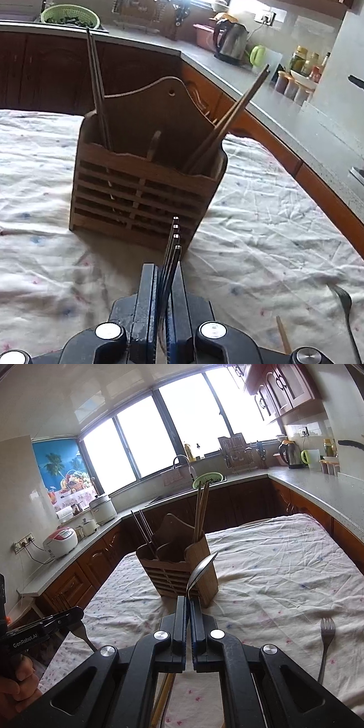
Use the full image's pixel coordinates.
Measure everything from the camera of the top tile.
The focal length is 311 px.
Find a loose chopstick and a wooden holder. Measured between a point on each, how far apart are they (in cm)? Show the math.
Loose chopstick: at (283, 335), depth ≈ 30.6 cm
Wooden holder: at (145, 189), depth ≈ 31.6 cm
Offset in the image plane ≈ 22.7 cm
Depth offset = 31.6 − 30.6 = 1.0 cm
Total distance = √(offset in the image plane² + depth offset²) = √(22.7² + 1.0²) = 22.7 cm
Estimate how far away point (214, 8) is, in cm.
182.8
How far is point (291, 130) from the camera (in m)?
0.787
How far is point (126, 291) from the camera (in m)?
0.304
